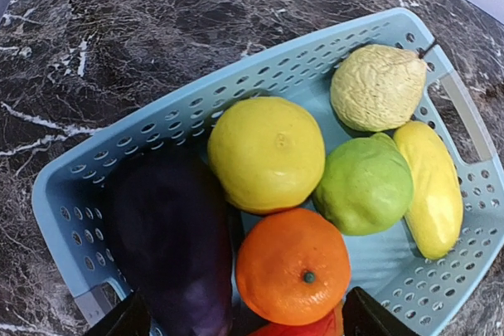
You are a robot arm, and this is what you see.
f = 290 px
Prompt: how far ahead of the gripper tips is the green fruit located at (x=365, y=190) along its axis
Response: Approximately 77 mm.

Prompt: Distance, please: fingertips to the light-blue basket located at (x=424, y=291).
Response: roughly 171 mm

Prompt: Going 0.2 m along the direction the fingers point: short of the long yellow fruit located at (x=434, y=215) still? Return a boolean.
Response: false

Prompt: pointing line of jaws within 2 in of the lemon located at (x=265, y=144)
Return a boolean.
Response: true

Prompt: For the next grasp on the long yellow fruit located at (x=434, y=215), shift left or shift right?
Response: That's right.

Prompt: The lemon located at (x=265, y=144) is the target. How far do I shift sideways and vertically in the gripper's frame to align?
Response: The gripper should go 10 mm to the right and 31 mm up.

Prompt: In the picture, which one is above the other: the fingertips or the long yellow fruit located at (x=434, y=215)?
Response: The long yellow fruit located at (x=434, y=215) appears above the fingertips in the picture.

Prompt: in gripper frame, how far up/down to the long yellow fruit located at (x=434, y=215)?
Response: It's 30 mm down in the gripper's frame.

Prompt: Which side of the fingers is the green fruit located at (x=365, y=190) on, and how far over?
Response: Something like 73 mm to the right.

